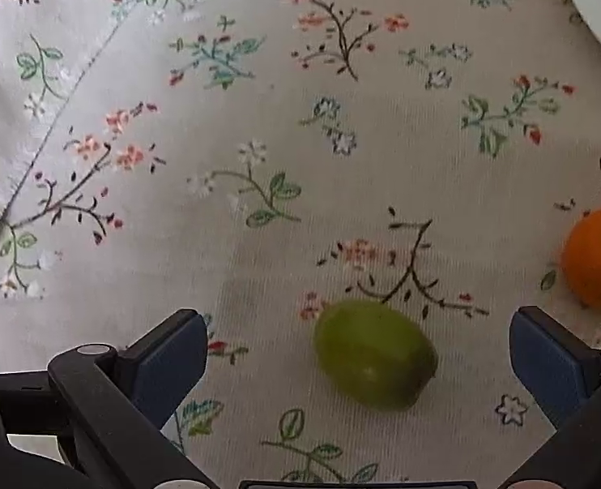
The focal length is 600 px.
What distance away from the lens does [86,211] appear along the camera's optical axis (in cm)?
21.0

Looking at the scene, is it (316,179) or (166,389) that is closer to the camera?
(166,389)

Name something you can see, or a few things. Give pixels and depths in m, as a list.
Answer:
- loose green fruit (373, 364): 0.157 m

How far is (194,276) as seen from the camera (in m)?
0.19

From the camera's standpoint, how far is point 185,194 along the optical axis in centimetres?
20.8

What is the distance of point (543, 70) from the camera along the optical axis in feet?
0.73

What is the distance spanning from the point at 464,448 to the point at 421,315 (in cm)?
4.3

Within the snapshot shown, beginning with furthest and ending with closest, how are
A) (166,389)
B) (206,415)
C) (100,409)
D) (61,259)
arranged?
(61,259)
(206,415)
(166,389)
(100,409)

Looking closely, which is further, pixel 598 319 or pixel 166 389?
pixel 598 319

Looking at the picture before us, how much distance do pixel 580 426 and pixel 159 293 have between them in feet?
0.48

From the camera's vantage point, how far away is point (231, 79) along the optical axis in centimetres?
22.8

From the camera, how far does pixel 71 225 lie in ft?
0.68

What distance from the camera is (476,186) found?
0.20 m

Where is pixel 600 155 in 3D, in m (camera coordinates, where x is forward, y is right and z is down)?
(0.202, 0.110, -0.031)

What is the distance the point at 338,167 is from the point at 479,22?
9.7 cm

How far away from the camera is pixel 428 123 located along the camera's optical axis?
21.3 cm

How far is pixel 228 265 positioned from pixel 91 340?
5.2 cm

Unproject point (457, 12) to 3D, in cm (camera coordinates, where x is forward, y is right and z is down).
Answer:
(24.1, 6.7, -9.9)
